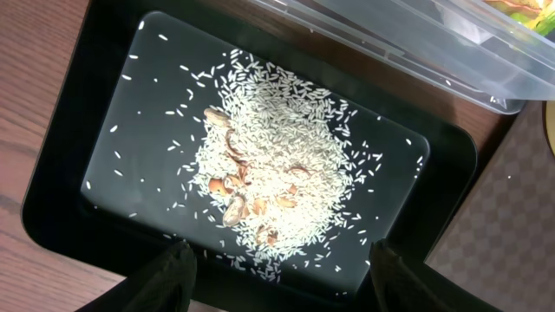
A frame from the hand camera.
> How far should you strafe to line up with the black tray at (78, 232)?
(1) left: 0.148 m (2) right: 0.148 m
(1) left: 0.148 m
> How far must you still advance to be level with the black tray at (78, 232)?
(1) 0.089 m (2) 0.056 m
(1) 0.089 m
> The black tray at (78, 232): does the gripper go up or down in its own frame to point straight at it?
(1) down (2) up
(1) down
